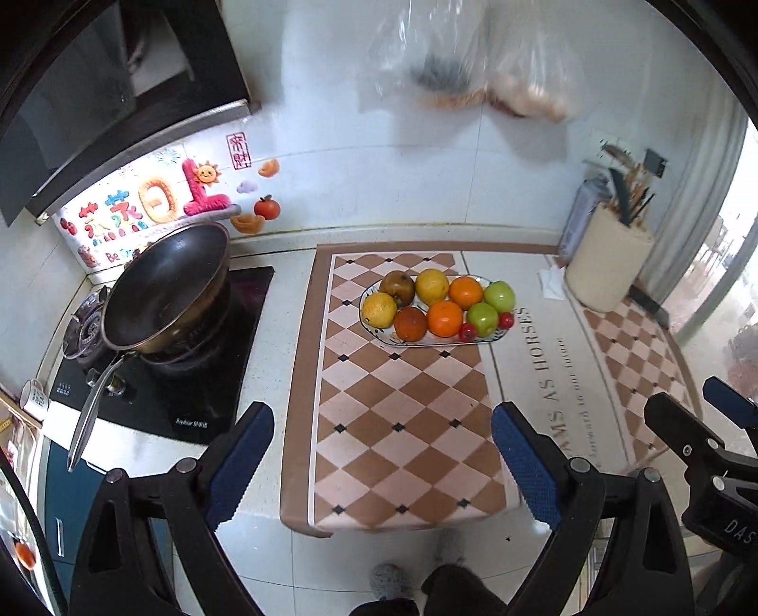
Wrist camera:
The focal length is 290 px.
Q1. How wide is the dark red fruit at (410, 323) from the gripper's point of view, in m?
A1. 0.053 metres

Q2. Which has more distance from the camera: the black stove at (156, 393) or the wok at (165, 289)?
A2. the wok

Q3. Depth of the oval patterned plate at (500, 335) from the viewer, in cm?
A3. 46.4 centimetres

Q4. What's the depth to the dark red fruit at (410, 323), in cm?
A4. 44.5 centimetres

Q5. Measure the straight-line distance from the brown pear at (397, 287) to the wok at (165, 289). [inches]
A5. 19.2 inches

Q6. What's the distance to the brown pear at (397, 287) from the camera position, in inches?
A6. 18.8 inches

